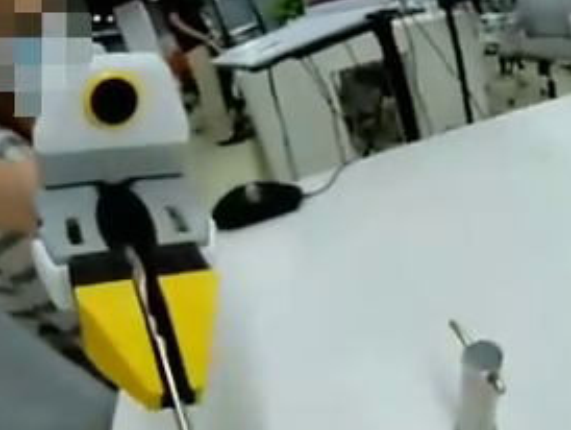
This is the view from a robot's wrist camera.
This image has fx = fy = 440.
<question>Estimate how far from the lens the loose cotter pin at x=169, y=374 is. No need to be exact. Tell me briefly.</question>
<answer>Close to 155 mm.</answer>
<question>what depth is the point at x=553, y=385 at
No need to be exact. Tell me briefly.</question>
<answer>213 mm.</answer>
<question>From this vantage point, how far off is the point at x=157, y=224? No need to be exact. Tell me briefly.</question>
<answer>The depth is 194 mm.</answer>
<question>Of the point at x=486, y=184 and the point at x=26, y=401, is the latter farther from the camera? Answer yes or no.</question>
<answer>No.</answer>
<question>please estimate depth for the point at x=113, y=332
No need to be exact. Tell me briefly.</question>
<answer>It's 155 mm away.</answer>
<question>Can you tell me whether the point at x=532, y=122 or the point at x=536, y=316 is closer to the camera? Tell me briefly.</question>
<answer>The point at x=536, y=316 is closest.</answer>
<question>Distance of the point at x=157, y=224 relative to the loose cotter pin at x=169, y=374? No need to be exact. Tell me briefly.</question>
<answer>That's roughly 70 mm.</answer>
